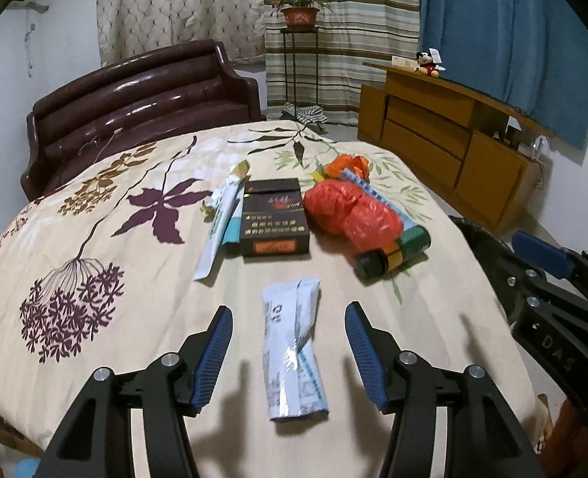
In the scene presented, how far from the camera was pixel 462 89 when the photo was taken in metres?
0.84

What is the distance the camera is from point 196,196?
0.869ft

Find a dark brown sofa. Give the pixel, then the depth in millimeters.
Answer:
(139, 107), 1509 millimeters

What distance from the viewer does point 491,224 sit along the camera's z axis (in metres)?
1.00

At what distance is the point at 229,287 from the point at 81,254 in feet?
0.63

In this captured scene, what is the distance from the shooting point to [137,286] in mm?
177

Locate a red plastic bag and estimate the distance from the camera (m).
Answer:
[348,214], 0.185 m

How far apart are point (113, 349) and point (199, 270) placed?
0.314ft

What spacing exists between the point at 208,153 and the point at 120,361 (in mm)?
353

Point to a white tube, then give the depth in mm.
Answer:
(222,224), 202 mm

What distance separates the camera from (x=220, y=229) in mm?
199

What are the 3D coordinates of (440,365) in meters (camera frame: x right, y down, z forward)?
(0.097, 0.082, 0.126)

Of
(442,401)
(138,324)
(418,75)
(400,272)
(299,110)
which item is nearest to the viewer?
(442,401)

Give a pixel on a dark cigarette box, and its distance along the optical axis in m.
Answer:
(274,224), 0.199 m

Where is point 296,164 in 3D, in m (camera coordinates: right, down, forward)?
(0.004, -0.098, 0.319)

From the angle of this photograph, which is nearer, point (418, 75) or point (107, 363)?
point (107, 363)

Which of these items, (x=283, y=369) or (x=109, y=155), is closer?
(x=283, y=369)

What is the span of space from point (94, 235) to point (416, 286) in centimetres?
33.7

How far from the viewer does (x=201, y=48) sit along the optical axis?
1.61 meters

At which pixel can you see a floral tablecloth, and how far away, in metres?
[82,228], 0.236 metres

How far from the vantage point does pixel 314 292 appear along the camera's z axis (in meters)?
0.16

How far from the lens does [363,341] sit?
0.289 ft
